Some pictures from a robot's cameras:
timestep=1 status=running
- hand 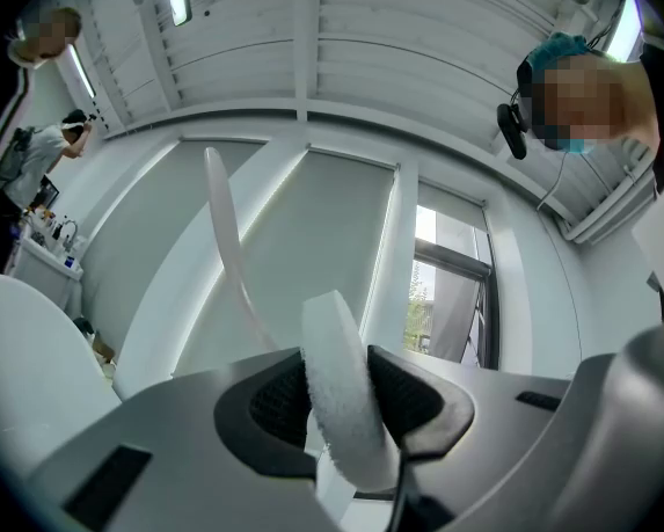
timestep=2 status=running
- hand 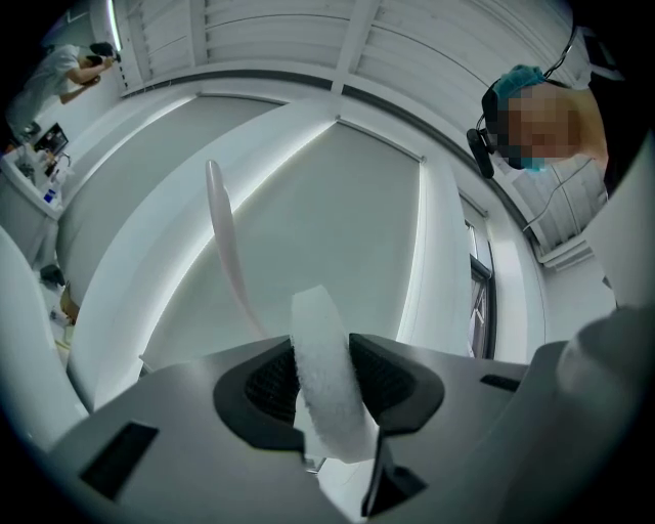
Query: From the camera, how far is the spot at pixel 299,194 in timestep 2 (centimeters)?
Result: Roughly 65.2 centimeters from the viewpoint.
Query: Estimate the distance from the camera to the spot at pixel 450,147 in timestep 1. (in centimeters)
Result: 112.6 centimeters or so.
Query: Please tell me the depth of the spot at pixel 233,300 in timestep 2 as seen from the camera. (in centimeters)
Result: It's roughly 45.1 centimeters from the lens.
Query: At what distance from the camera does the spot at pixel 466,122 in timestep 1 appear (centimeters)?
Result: About 99.5 centimeters from the camera.
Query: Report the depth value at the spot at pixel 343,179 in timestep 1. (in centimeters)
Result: It's about 123.6 centimeters away.
